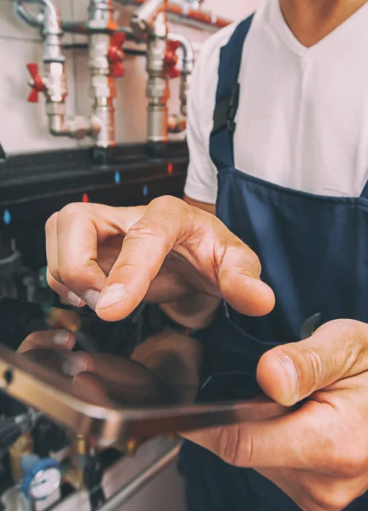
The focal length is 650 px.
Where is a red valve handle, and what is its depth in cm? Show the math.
Pixel: (117, 54)
Edge pixels: (116, 77), (117, 32)
Apparent span = sqrt((117 - 116)^2 + (77 - 32)^2) = 45 px
Physical span ≈ 6.4 cm
Distance from the camera = focal length * physical span / apparent span = 650 * 6.4 / 45 = 92.4 cm
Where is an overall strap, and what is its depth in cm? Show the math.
Pixel: (227, 98)
Edge pixels: (218, 171), (242, 22)
Apparent span = sqrt((242 - 218)^2 + (171 - 22)^2) = 151 px
Physical span ≈ 18.1 cm
Distance from the camera = focal length * physical span / apparent span = 650 * 18.1 / 151 = 77.9 cm
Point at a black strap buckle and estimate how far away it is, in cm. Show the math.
Pixel: (226, 112)
Edge pixels: (212, 135), (238, 82)
Apparent span = sqrt((238 - 212)^2 + (135 - 82)^2) = 59 px
Physical span ≈ 7.0 cm
Distance from the camera = focal length * physical span / apparent span = 650 * 7.0 / 59 = 77.1 cm
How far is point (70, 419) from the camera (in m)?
0.433
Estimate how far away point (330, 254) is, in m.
0.689
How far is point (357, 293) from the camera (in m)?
0.676
